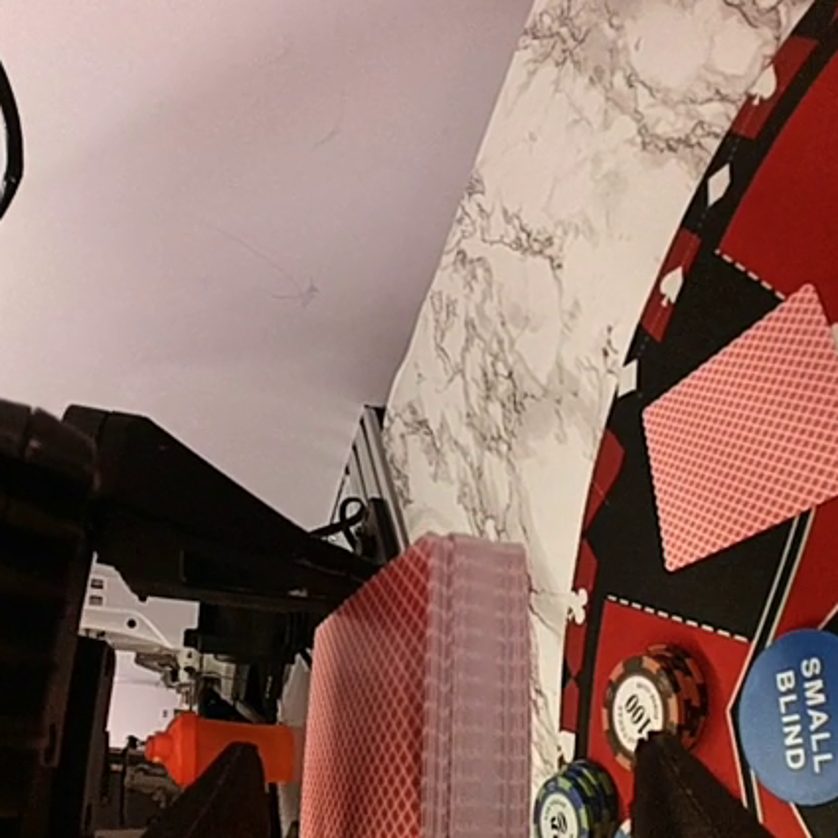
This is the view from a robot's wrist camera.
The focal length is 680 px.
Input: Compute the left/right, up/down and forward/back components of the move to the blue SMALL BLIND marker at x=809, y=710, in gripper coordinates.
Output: 3.8 in right; 1.8 in down; 1.7 in forward
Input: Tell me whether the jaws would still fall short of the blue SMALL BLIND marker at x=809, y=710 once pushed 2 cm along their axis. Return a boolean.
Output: true
